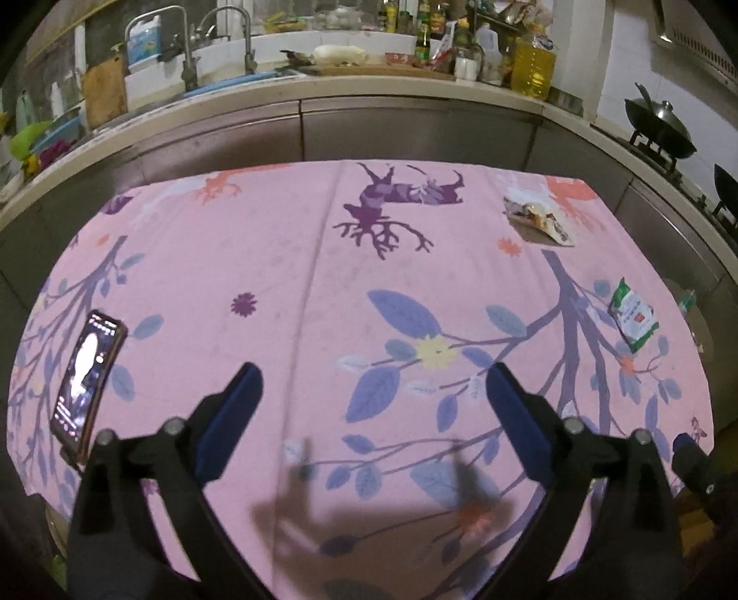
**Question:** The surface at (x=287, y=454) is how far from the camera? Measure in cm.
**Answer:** 16.6 centimeters or so.

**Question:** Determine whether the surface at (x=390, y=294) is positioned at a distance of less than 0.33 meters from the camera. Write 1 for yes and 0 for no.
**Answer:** 1

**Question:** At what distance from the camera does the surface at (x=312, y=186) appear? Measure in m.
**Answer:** It's roughly 0.377 meters from the lens.

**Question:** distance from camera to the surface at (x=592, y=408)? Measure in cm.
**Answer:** Its depth is about 18.5 centimeters.

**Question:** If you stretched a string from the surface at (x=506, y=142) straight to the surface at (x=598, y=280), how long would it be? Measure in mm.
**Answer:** approx 657 millimeters

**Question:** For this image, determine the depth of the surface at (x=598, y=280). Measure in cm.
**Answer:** 28.4 centimeters from the camera.

